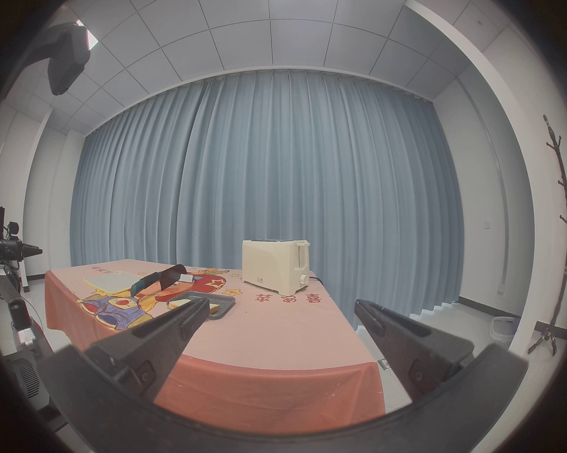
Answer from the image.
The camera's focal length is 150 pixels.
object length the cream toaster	0.241 metres
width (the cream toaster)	0.155 metres
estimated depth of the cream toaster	0.458 metres
